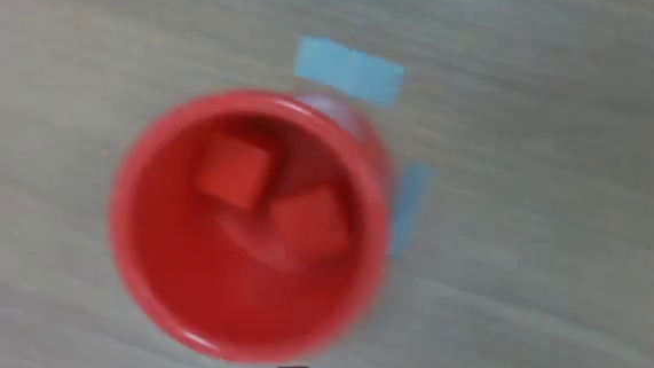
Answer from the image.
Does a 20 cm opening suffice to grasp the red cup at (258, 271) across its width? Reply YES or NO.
YES
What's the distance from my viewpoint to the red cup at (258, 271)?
I'd say 0.30 m.
